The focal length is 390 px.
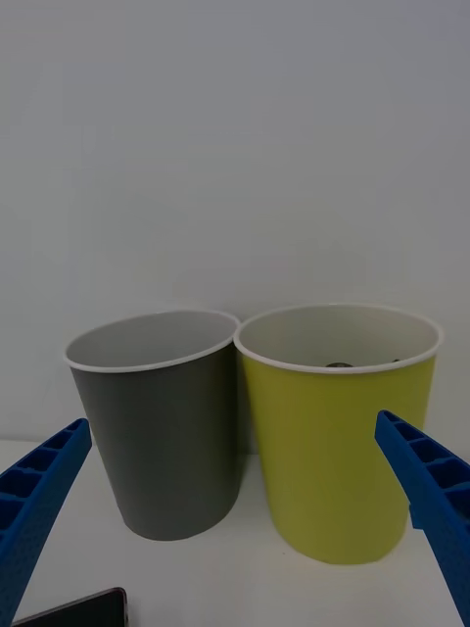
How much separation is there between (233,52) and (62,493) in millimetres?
466

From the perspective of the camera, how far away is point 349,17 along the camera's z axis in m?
0.392

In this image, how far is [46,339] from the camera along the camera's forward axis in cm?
60.2

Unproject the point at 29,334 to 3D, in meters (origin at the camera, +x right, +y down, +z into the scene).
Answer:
(-0.324, 0.032, 0.607)

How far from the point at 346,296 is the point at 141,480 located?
318mm

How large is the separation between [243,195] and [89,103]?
22.8 cm

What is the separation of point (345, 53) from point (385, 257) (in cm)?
22.2

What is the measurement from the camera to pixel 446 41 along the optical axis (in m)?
0.378

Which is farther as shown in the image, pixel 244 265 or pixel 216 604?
pixel 244 265

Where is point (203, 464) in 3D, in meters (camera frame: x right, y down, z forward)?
(-0.034, 0.166, 0.423)

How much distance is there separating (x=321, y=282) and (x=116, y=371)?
26.3 cm

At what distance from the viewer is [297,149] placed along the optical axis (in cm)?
43.8

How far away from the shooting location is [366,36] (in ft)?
1.288

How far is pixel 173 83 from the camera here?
44.8 centimetres

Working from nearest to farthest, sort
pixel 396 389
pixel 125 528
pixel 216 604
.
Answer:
pixel 396 389
pixel 216 604
pixel 125 528

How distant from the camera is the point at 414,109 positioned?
40.1 cm

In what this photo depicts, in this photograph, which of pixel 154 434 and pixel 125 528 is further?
pixel 125 528

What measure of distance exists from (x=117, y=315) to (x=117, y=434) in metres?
0.211

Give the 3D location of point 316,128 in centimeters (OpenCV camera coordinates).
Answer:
(9.3, -20.8, 42.8)

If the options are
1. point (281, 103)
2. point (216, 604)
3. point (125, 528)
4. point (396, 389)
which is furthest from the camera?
point (125, 528)

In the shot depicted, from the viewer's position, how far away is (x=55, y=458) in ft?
0.416

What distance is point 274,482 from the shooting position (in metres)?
0.401
